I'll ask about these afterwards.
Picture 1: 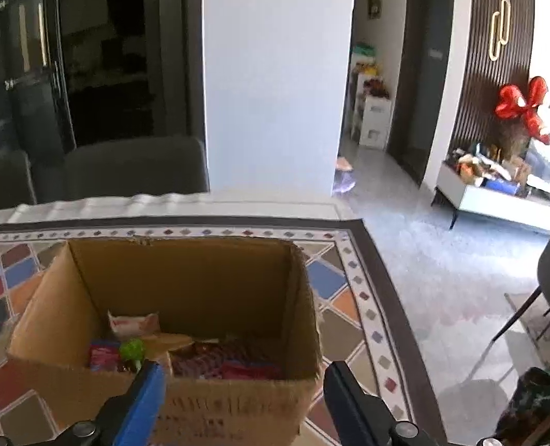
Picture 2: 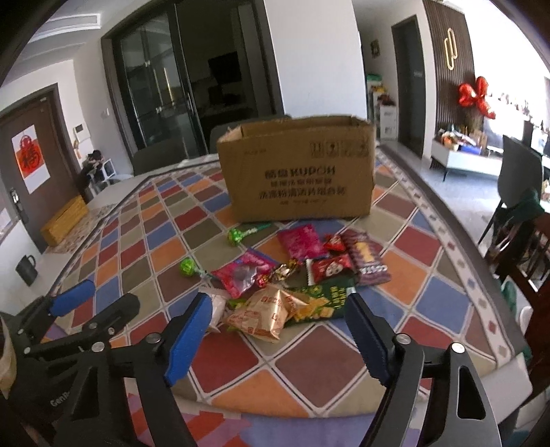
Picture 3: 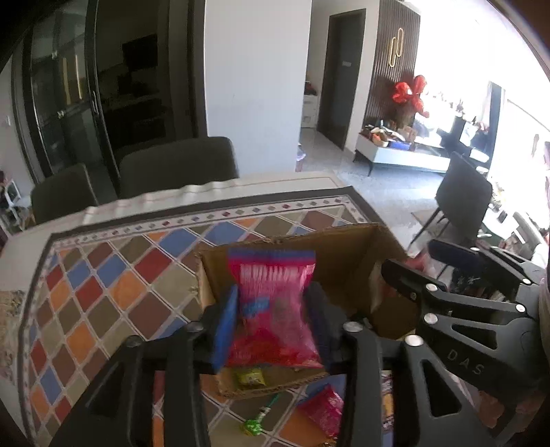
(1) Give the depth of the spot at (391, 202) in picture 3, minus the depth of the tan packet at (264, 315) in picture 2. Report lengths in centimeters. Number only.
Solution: 168
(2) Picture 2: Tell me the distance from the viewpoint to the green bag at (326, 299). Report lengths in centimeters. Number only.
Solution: 22
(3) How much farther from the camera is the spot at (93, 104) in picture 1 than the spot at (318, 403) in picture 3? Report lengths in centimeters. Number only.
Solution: 275
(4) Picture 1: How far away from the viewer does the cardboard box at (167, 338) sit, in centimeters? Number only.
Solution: 31
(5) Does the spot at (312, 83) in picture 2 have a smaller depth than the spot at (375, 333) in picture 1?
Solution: No
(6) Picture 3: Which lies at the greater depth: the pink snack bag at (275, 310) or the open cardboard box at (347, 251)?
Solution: open cardboard box
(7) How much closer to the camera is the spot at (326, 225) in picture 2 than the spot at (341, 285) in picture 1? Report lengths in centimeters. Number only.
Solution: 13
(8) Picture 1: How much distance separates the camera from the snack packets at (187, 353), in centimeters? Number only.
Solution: 31
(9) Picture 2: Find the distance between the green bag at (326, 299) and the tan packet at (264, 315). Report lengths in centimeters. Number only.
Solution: 8
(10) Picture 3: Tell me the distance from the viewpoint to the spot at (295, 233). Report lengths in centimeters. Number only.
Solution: 45
